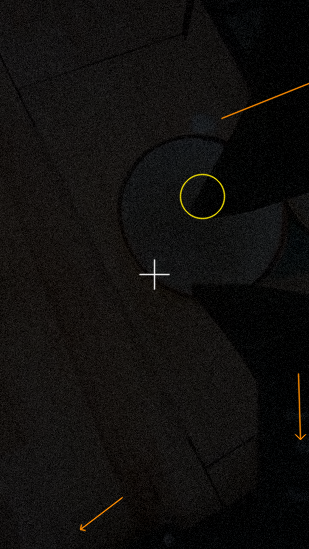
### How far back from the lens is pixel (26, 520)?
25.0 centimeters

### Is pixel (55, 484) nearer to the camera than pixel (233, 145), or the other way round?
pixel (233, 145)

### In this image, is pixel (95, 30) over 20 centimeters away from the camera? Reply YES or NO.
YES

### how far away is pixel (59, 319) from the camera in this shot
28.8 centimeters

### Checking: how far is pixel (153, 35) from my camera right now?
37.5 centimeters

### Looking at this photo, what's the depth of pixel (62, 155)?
27.8 centimeters

